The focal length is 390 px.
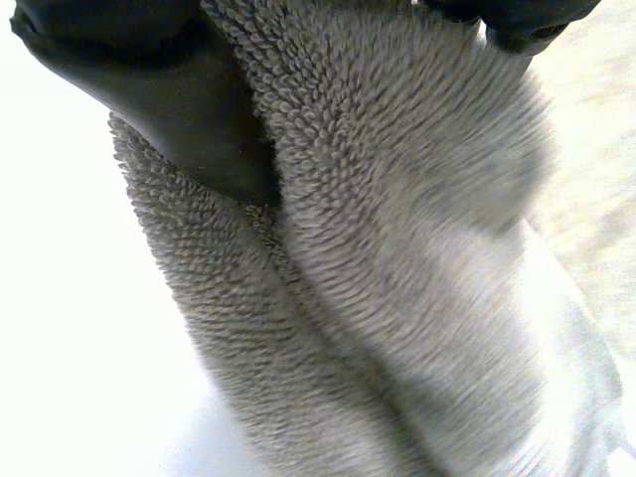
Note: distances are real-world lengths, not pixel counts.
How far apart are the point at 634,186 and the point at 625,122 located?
0.104m

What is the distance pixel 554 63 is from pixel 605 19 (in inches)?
3.51

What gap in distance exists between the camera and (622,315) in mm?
587

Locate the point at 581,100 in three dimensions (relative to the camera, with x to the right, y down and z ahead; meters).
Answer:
(0.455, -0.229, 0.660)

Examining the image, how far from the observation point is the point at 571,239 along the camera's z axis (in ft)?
2.131

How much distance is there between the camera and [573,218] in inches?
25.66

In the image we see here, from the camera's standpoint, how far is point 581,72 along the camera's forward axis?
0.665 metres

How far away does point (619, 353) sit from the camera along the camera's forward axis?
58.3 centimetres

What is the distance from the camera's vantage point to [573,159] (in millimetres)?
660

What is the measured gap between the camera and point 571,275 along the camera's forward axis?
0.643 meters

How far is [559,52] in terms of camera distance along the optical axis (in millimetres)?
695

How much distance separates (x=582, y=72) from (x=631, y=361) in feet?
1.557

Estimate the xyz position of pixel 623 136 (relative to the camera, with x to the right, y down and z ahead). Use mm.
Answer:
(487, -156, 611)
